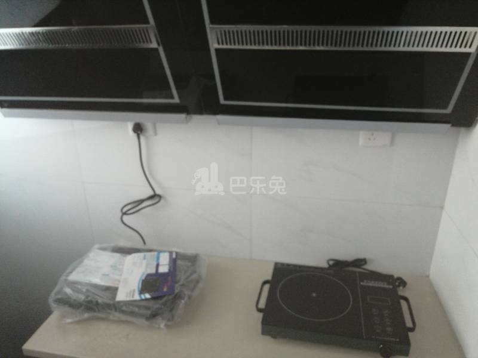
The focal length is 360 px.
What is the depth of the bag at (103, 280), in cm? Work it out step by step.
Endpoints: (58, 280), (199, 289)
Real span ≈ 42.1 cm
Span in the image = √((199 − 58)² + (289 − 280)²) = 141 px
Depth = focal length × real span ÷ span in the image = 360 × 42.1 ÷ 141 = 107.5 cm
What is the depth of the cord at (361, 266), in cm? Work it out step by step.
Endpoints: (327, 260), (407, 282)
Real span ≈ 25.6 cm
Span in the image = √((407 − 327)² + (282 − 260)²) = 83 px
Depth = focal length × real span ÷ span in the image = 360 × 25.6 ÷ 83 = 111.0 cm
